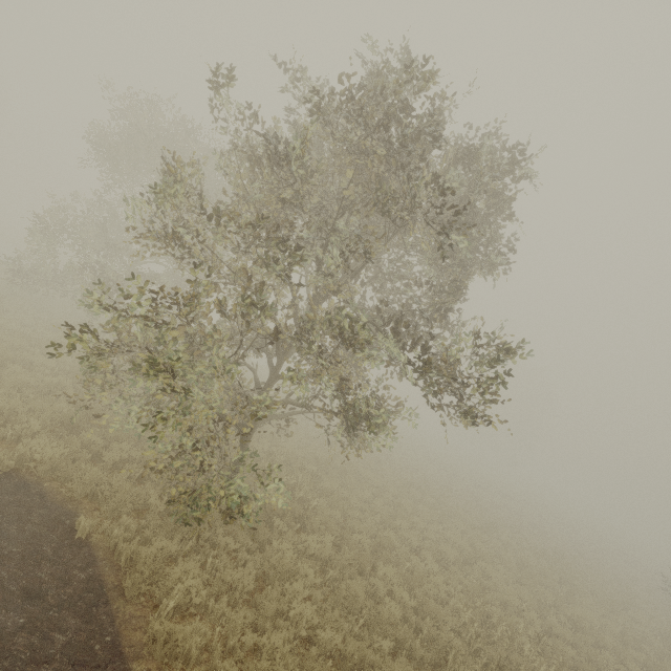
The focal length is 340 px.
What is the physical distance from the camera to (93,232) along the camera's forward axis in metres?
16.6

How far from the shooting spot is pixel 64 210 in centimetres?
1573

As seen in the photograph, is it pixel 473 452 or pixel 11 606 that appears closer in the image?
pixel 11 606

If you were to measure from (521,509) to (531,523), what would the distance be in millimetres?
3855

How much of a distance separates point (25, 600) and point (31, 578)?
0.37 meters

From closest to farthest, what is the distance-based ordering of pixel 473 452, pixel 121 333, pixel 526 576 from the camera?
pixel 121 333 → pixel 526 576 → pixel 473 452

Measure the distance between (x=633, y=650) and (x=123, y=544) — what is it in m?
16.6

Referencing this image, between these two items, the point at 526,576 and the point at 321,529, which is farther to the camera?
the point at 526,576

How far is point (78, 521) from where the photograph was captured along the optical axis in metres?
6.12

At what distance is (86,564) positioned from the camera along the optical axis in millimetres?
5551

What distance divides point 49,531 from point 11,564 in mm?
829

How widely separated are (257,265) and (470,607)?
387 inches

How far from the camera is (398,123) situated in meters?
5.78

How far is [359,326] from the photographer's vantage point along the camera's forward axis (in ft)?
19.5

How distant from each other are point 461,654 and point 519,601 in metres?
4.78

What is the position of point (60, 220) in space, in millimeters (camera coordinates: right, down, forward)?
(-12990, -5419, 15836)

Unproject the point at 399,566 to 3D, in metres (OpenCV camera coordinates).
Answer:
(1.83, 6.55, 9.51)

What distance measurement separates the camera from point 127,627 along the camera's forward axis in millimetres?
4922

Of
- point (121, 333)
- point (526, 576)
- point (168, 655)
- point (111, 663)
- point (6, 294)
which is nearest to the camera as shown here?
point (111, 663)

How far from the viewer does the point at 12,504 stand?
19.5 ft

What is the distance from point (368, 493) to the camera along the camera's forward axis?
13.4 m

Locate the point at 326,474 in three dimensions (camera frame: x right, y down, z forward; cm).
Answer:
(-38, 596, 1440)

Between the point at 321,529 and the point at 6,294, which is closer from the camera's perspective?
the point at 321,529
